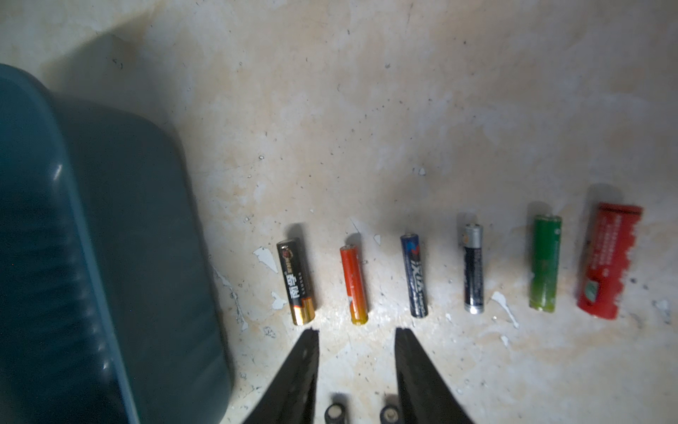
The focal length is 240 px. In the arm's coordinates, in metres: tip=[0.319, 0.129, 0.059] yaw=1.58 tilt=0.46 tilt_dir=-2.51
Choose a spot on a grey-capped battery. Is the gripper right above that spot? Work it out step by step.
Grey-capped battery: pixel (474, 290)
Going straight down, the gripper lands at: (378, 291)
Gap right in the image ≈ 0.050 m
Gap up in the image ≈ 0.010 m
Image right, in the arm's axes = (cos(yaw), sin(yaw)) = (cos(1.58), sin(1.58)) = (-0.009, 1.000)
Image up, in the arm's axes = (-sin(yaw), cos(yaw)) = (-1.000, -0.009)
Move = gap right · image right + gap up · image up = 0.050 · (-0.009, 1.000) + 0.010 · (-1.000, -0.009) = (-0.010, 0.050) m
Goal = tip + move = (0.319, 0.129) + (-0.010, 0.050) = (0.309, 0.179) m
Length of the move = √((-0.010)² + 0.050²) = 0.051 m
Lined up (within 0.02 m)? 0.051 ≥ 0.02, so no
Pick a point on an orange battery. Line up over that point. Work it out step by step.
Orange battery: pixel (349, 251)
Going straight down, the gripper lands at: (378, 291)
Gap right in the image ≈ -0.015 m
Gap up in the image ≈ 0.024 m
Image right, in the arm's axes = (cos(yaw), sin(yaw)) = (cos(1.58), sin(1.58)) = (-0.009, 1.000)
Image up, in the arm's axes = (-sin(yaw), cos(yaw)) = (-1.000, -0.009)
Move = gap right · image right + gap up · image up = -0.015 · (-0.009, 1.000) + 0.024 · (-1.000, -0.009) = (-0.024, -0.015) m
Goal = tip + move = (0.319, 0.129) + (-0.024, -0.015) = (0.295, 0.114) m
Length of the move = √((-0.024)² + (-0.015)²) = 0.028 m
Lined up before the move (within 0.02 m)? 0.028 ≥ 0.02, so no
